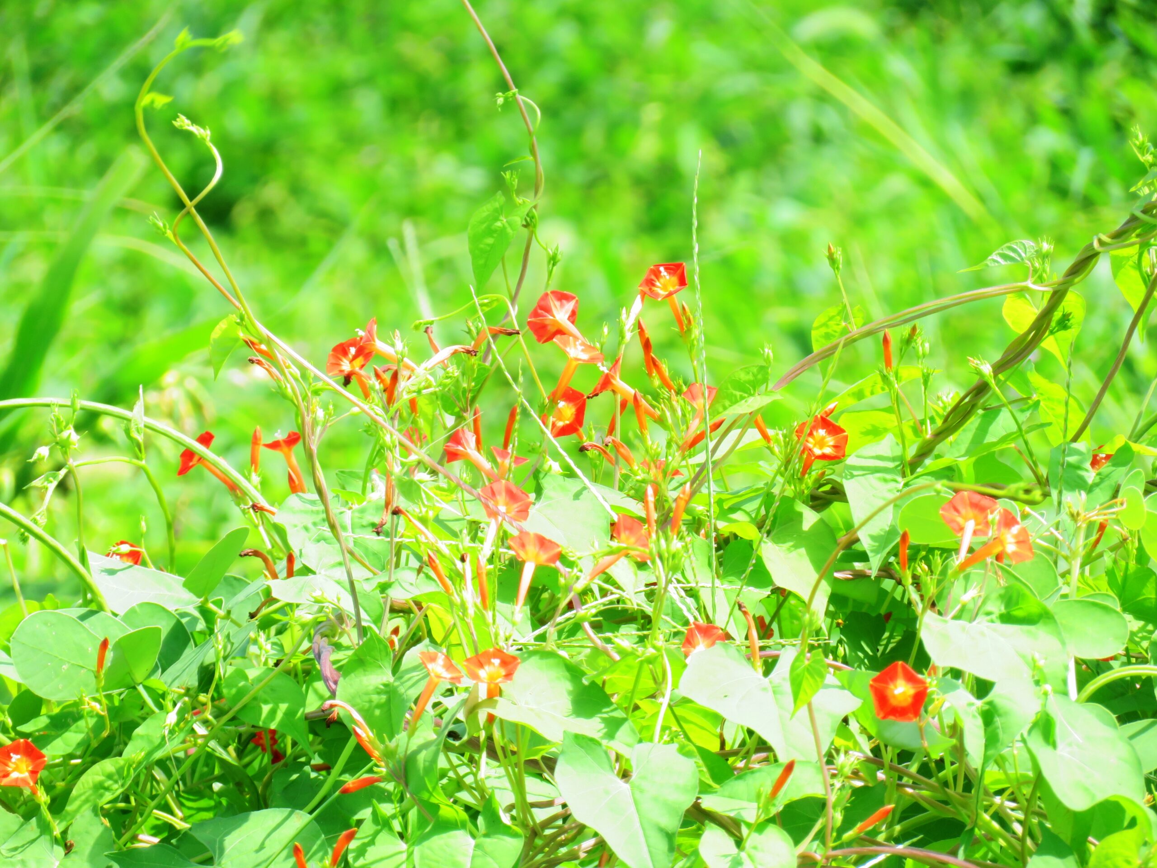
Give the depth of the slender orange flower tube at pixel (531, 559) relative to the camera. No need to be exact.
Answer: 57 cm
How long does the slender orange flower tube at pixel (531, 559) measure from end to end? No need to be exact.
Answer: 3 cm
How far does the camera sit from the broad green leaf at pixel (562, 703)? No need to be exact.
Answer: 55 cm
